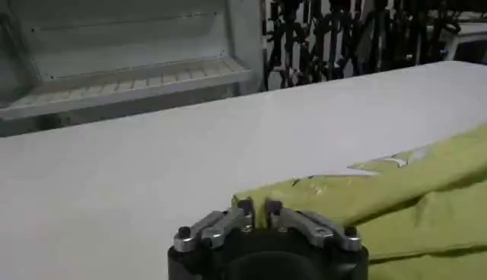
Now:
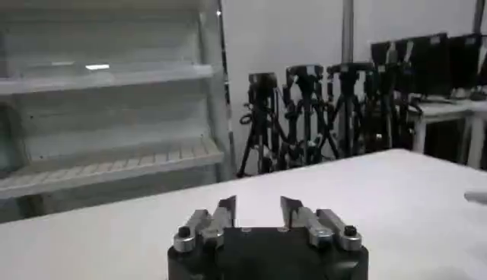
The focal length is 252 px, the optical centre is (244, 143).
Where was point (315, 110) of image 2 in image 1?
[342, 27]
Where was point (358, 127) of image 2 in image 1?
[385, 47]
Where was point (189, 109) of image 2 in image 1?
[205, 24]
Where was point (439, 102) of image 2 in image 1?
[474, 21]
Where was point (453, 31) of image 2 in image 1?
out of view
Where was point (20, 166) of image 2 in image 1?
[32, 86]
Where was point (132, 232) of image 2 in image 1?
[204, 132]
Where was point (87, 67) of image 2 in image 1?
out of view
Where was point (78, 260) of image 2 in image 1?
[161, 155]
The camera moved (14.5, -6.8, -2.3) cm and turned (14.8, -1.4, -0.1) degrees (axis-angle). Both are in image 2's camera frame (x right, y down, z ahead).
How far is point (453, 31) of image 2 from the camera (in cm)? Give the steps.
Match in image 1: out of view, so can't triangulate
Depth: about 206.1 cm
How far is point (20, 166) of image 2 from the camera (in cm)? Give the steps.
Match in image 1: (32, 86)
Lens distortion: small
With the camera's turn undone = (32, 86) rotated by (-14.8, 1.4, 0.1) degrees = (47, 152)
Disparity in x = 47 - 20 = 27 px
Pixels from centre = 47 - 244 = -197 px
Depth = (focal length * move right - pixels from centre * move ahead) / disparity = (252 * 14.5 - (-197) * (-2.3)) / 27 = (3654 - 453.1) / 27 = 3200.9 / 27 = 118.6 cm
